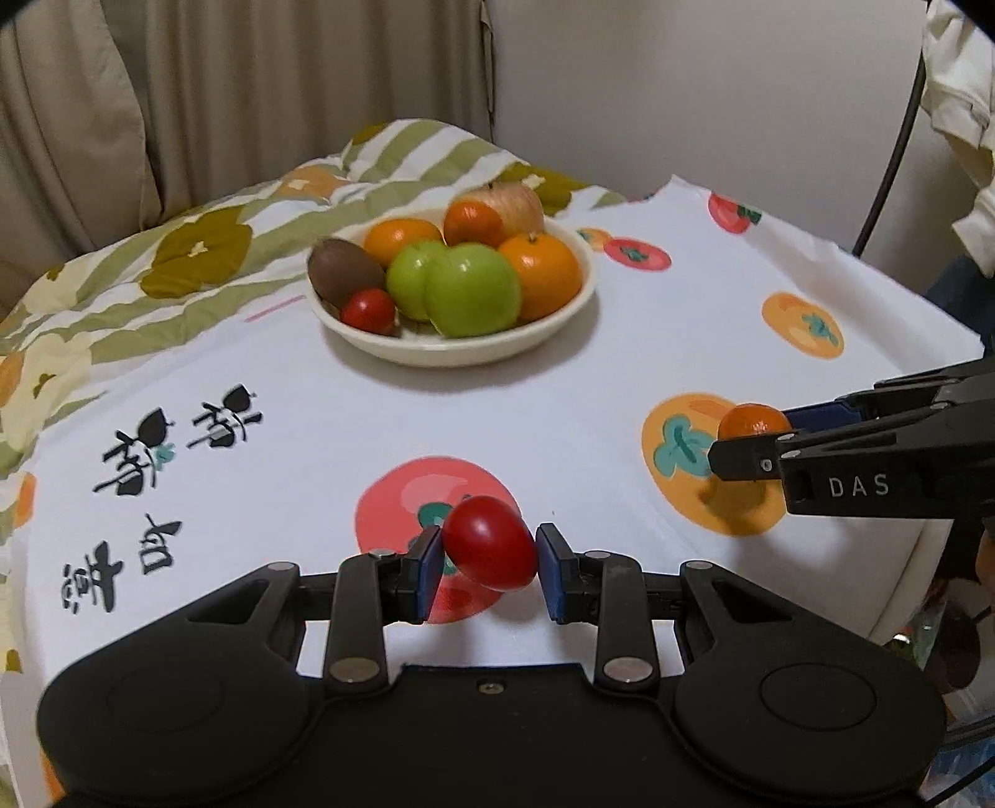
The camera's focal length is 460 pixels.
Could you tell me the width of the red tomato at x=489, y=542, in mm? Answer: 34 millimetres.
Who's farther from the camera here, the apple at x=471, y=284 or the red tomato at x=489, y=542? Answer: The apple.
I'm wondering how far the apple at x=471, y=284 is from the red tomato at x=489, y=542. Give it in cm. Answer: 14 centimetres.
